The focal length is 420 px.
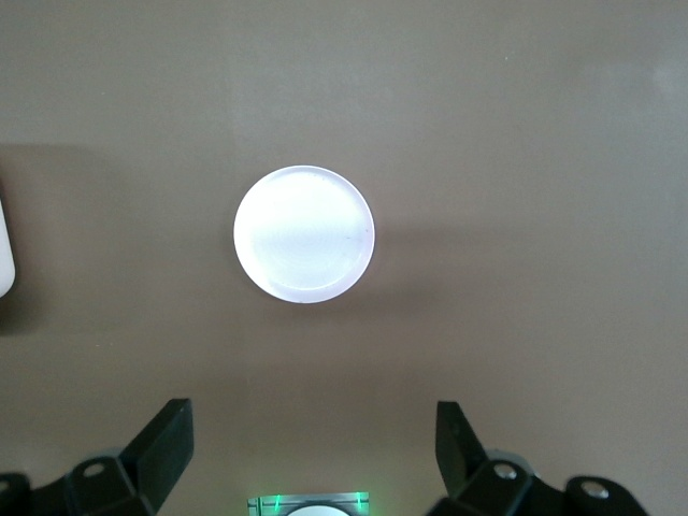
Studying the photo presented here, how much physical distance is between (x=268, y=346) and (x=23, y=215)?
1.219 ft

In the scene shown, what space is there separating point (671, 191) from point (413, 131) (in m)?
0.373

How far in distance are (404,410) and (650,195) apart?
468 millimetres

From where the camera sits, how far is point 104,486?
97mm

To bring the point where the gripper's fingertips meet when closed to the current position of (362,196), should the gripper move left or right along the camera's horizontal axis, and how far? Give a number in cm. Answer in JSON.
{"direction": "right", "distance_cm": 3.2}

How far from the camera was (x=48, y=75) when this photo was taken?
509 mm

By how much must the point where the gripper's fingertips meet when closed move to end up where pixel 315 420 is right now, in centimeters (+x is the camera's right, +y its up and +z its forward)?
(-3.7, -18.8, 47.6)

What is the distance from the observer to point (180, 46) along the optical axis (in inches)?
19.95

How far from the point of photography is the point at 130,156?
536 mm

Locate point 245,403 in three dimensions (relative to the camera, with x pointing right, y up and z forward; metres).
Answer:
(-0.153, -0.217, 0.628)

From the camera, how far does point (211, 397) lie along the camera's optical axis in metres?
0.624

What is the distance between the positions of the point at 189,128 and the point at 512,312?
51.2cm

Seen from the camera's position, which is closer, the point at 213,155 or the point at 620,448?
the point at 213,155

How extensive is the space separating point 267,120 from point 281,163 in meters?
0.056

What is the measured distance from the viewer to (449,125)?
0.541 m

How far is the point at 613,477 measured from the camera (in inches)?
27.02

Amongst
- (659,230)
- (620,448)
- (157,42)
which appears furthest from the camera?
(620,448)

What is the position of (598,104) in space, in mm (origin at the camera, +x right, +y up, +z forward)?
(330, 204, 541)

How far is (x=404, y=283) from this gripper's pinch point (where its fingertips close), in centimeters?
43.8

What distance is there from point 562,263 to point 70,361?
2.387 feet

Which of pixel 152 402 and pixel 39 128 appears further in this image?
pixel 152 402

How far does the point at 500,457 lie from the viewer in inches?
26.35

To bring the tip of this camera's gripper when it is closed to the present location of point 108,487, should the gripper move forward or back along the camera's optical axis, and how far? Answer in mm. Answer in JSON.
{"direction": "back", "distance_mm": 66}

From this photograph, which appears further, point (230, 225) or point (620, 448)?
point (620, 448)

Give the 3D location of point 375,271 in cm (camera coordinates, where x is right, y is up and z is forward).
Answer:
(4.0, -1.6, 58.5)

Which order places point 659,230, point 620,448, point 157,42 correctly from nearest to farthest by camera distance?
point 157,42 → point 659,230 → point 620,448

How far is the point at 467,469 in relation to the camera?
0.376 ft
